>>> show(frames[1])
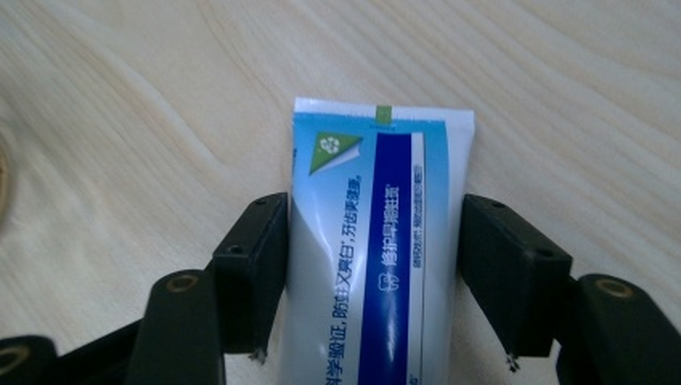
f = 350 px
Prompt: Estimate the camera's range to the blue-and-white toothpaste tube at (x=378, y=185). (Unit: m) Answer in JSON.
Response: {"answer_m": 0.101}

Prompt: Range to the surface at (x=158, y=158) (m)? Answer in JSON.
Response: {"answer_m": 0.120}

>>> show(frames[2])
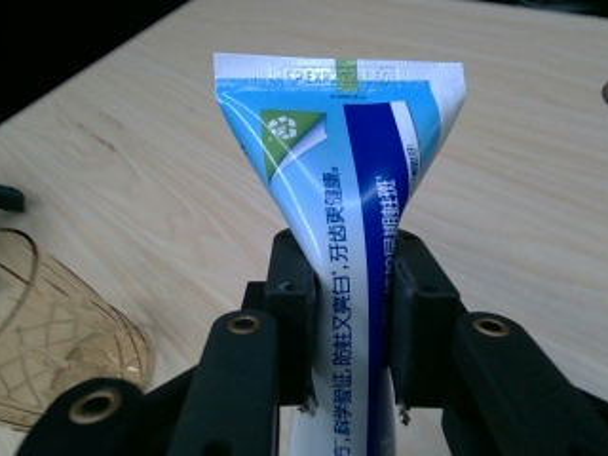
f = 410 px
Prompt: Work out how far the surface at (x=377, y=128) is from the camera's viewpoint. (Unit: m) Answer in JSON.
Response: {"answer_m": 0.083}

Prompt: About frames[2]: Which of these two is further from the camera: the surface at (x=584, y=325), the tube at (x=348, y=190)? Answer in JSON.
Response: {"answer": "surface at (x=584, y=325)"}

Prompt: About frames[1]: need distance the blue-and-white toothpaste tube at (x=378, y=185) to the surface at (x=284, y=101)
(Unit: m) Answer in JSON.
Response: {"answer_m": 0.049}

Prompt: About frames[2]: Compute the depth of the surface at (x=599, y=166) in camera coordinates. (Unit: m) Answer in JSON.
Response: {"answer_m": 0.252}

